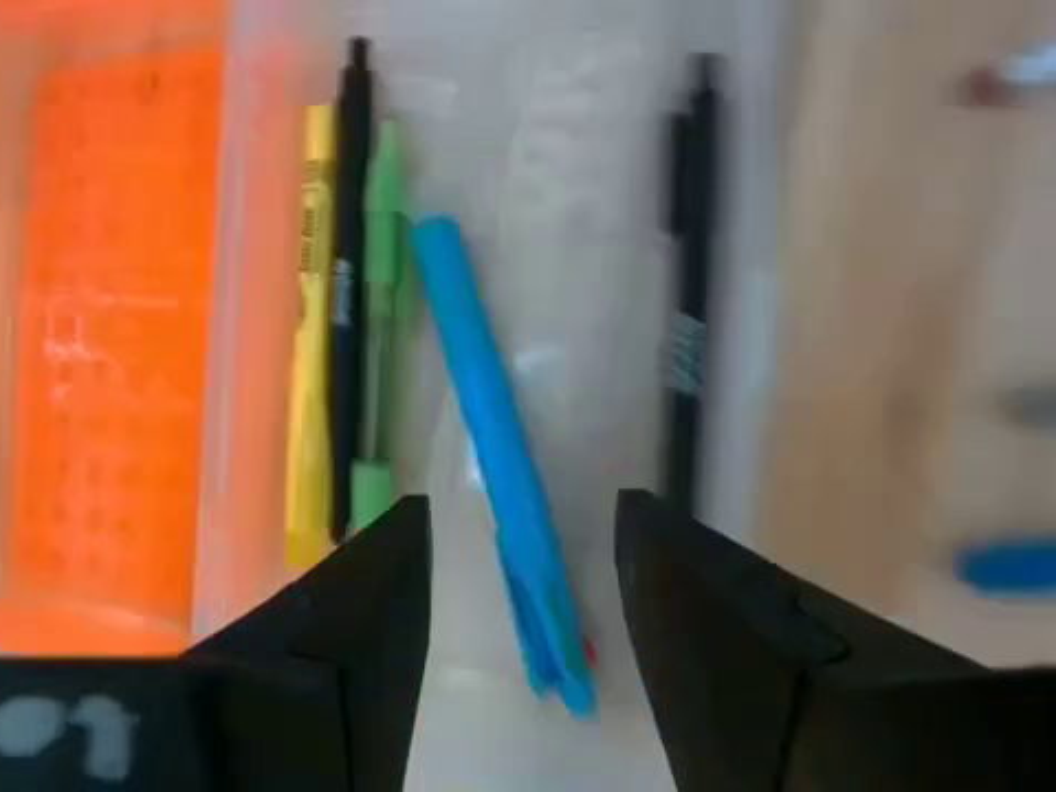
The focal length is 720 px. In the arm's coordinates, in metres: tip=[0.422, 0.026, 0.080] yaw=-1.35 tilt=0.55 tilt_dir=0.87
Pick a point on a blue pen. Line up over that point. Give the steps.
Blue pen: pixel (531, 553)
Where the gripper would land: (614, 502)
Error right in the image: about -0.019 m
Error up in the image: about -0.012 m
Image right, in the arm's axes = (cos(yaw), sin(yaw)) = (cos(-1.35), sin(-1.35)) = (0.219, -0.976)
Image up, in the arm's axes = (-sin(yaw), cos(yaw)) = (0.976, 0.219)
Move = error right * image right + error up * image up = -0.019 * (0.219, -0.976) + (-0.012) * (0.976, 0.219) = (-0.016, 0.016) m
Target = tip + move = (0.422, 0.026) + (-0.016, 0.016) = (0.406, 0.042) m
Length of the move = sqrt((-0.016)^2 + 0.016^2) = 0.023 m
Lined up already (within 0.02 m)? 0.023 >= 0.02, so no
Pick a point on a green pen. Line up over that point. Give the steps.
Green pen: pixel (375, 487)
Where the gripper would land: (614, 502)
Error right in the image: about -0.063 m
Error up in the image: about 0.004 m
Image right, in the arm's axes = (cos(yaw), sin(yaw)) = (cos(-1.35), sin(-1.35)) = (0.219, -0.976)
Image up, in the arm's axes = (-sin(yaw), cos(yaw)) = (0.976, 0.219)
Move = error right * image right + error up * image up = -0.063 * (0.219, -0.976) + 0.004 * (0.976, 0.219) = (-0.010, 0.062) m
Target = tip + move = (0.422, 0.026) + (-0.010, 0.062) = (0.412, 0.088) m
Length of the move = sqrt((-0.010)^2 + 0.062^2) = 0.063 m
Lined up already (within 0.02 m)? 0.063 >= 0.02, so no
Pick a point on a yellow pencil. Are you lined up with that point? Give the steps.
Yellow pencil: pixel (311, 460)
Where the gripper would land: (614, 502)
Error right in the image: about -0.081 m
Error up in the image: about 0.011 m
Image right, in the arm's axes = (cos(yaw), sin(yaw)) = (cos(-1.35), sin(-1.35)) = (0.219, -0.976)
Image up, in the arm's axes = (-sin(yaw), cos(yaw)) = (0.976, 0.219)
Move = error right * image right + error up * image up = -0.081 * (0.219, -0.976) + 0.011 * (0.976, 0.219) = (-0.007, 0.081) m
Target = tip + move = (0.422, 0.026) + (-0.007, 0.081) = (0.415, 0.107) m
Length of the move = sqrt((-0.007)^2 + 0.081^2) = 0.081 m
Lined up (within 0.02 m)? 0.081 >= 0.02, so no
